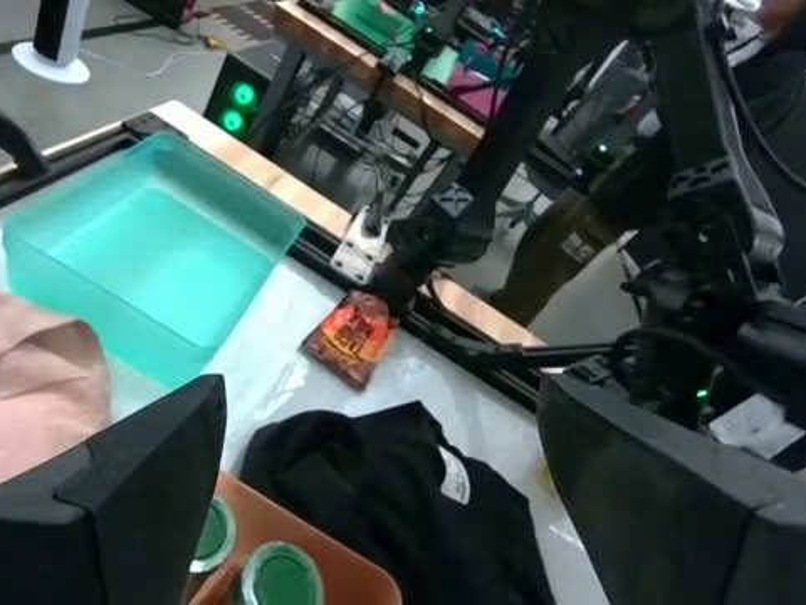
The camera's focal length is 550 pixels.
Question: After a 20 centimeters push forward along its pointing axis, is the end effector still shy of the green-lidded jar located at (279, 580)? Return a boolean.
Answer: false

Question: What's the lateral misalignment of the green-lidded jar located at (279, 580) relative to the jaws?
Answer: left 3.9 centimeters

Question: For alignment with the green-lidded jar located at (279, 580), how much vertical motion in the tool frame does the gripper need?
Answer: down 16.4 centimeters

